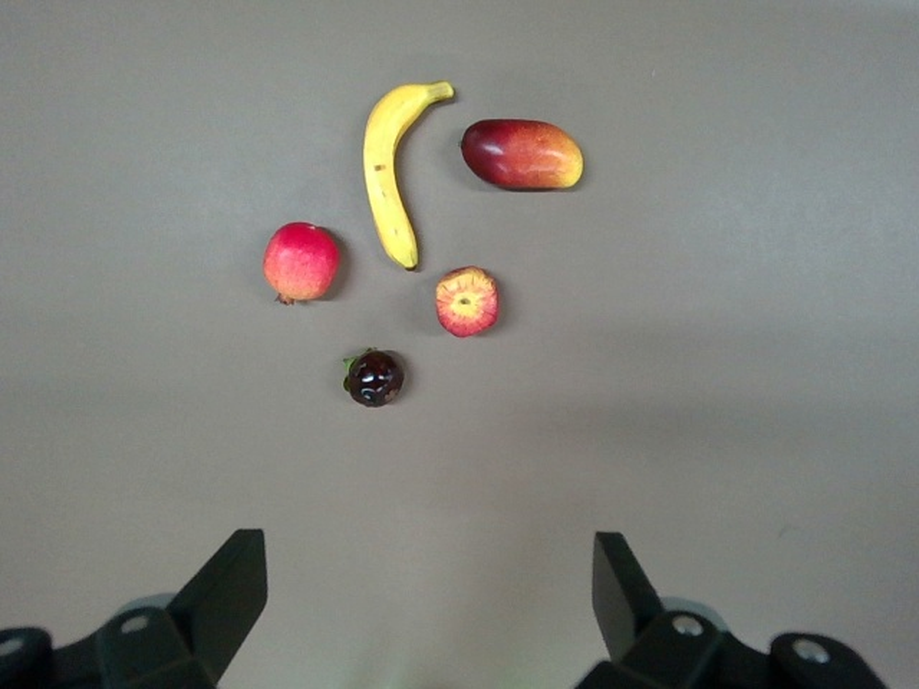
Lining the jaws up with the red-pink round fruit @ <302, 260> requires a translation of 15cm left and 12cm up.
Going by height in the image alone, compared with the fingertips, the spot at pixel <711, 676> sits lower.
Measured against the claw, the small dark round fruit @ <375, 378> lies left.
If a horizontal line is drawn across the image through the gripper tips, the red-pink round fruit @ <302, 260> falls above it.
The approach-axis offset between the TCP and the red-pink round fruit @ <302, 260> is 39cm.
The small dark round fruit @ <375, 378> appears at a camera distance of 58cm.
